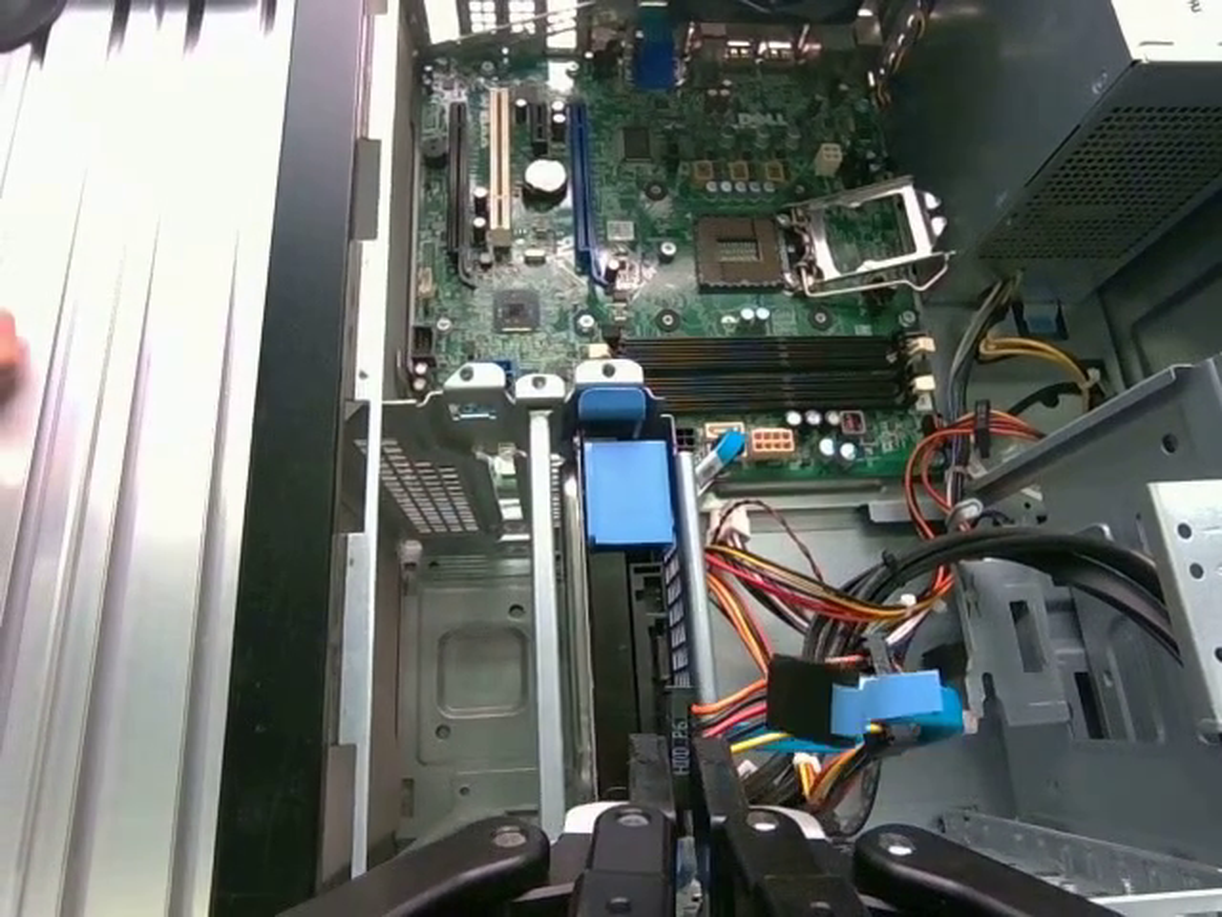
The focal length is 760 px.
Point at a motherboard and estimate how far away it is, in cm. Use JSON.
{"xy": [608, 218], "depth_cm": 37.9}
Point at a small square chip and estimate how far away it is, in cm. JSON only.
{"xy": [736, 247], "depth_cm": 37.7}
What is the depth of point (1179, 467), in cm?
22.1
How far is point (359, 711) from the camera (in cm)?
15.6
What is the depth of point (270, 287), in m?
0.178
